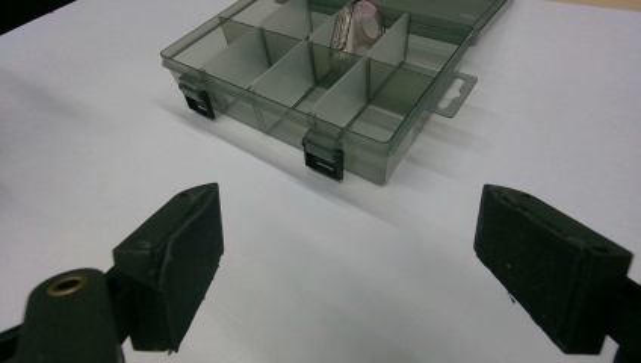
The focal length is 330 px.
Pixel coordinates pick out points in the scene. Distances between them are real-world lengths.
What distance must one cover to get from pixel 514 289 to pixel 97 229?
0.228 m

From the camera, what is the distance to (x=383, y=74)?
0.222 metres

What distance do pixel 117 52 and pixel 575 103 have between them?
0.415 metres

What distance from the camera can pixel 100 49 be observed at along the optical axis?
1.142 ft

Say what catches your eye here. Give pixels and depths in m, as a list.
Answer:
- box [303,83]: 0.253 m

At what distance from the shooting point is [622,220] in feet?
0.577

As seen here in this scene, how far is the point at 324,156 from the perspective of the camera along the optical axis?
0.199m

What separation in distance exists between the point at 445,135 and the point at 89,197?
0.248m

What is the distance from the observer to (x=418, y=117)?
186mm

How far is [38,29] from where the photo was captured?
39.1cm

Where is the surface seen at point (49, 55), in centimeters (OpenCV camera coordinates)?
(-29.2, -13.6, 35.2)

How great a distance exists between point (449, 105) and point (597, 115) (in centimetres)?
11.7

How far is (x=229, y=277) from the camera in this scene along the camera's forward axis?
17.9cm

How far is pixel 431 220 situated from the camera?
187 mm

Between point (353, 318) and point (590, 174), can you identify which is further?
point (590, 174)

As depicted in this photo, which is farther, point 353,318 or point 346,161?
point 346,161

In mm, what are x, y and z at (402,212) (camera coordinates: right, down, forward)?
(49, 18, 193)

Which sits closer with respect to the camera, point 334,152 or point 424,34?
point 334,152
